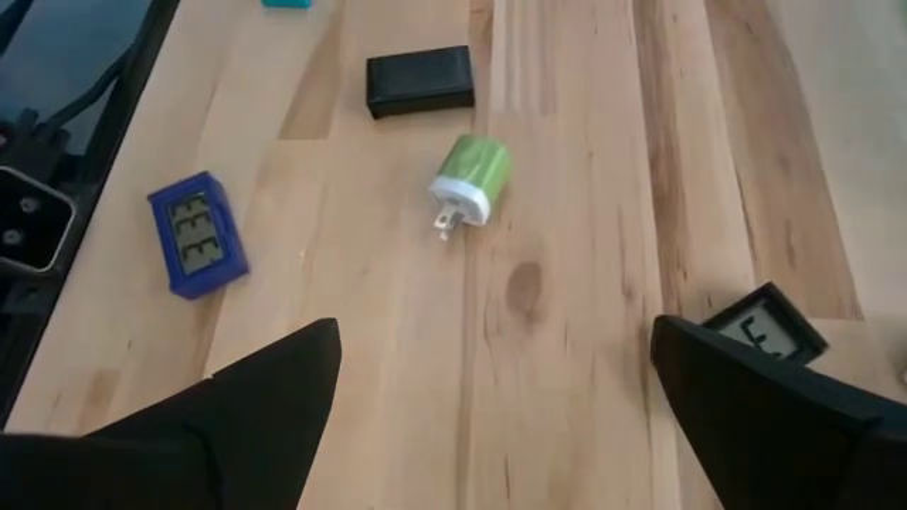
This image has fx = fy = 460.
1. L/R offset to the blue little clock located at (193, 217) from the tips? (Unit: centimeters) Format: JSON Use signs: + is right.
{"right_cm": -15.5}
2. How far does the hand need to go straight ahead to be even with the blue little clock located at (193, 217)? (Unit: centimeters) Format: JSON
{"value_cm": 14.0}
